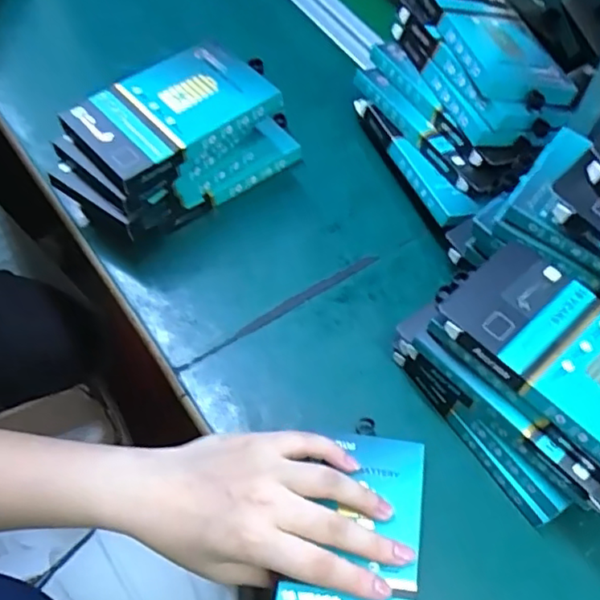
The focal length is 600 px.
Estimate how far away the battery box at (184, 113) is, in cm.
41.8
